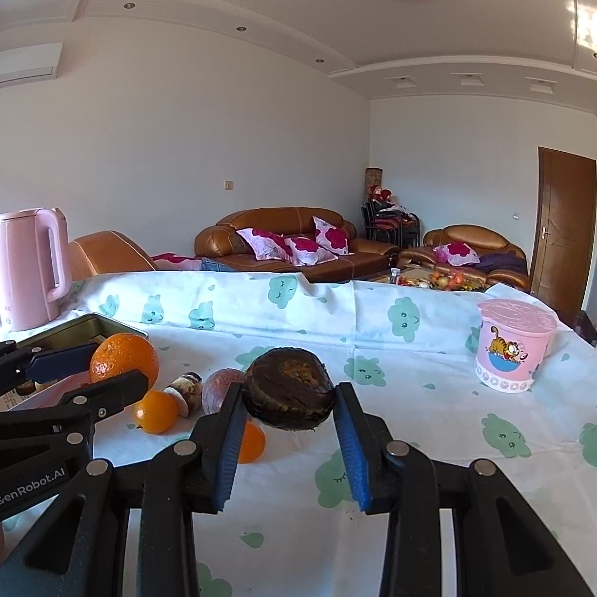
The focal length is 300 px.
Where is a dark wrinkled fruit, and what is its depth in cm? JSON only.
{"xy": [288, 387], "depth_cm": 10.5}
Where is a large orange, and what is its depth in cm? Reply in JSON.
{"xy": [123, 352], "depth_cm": 15.2}
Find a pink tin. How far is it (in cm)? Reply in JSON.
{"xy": [516, 332], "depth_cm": 23.8}
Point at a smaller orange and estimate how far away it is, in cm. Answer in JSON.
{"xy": [155, 411], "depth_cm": 21.1}
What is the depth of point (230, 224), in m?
2.556
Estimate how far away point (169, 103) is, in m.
1.974
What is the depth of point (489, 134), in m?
2.764
